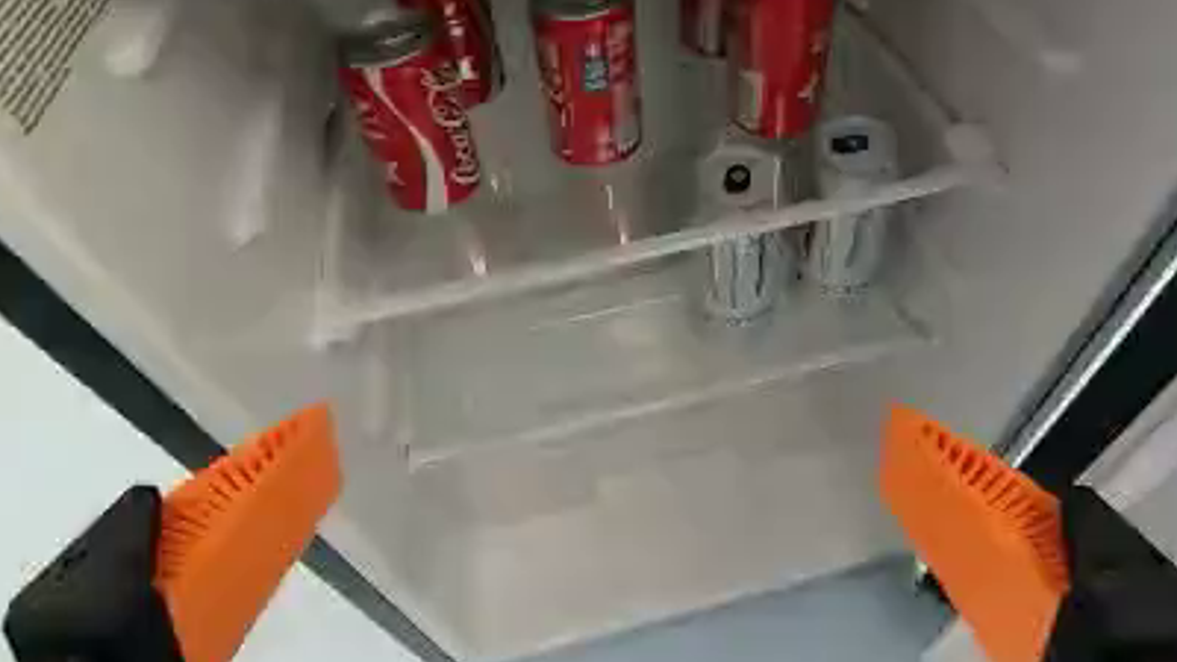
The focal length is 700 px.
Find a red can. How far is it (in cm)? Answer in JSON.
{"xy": [398, 77], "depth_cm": 34.8}
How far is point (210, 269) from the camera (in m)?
0.28
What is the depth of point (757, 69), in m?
0.40
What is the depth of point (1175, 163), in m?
0.30
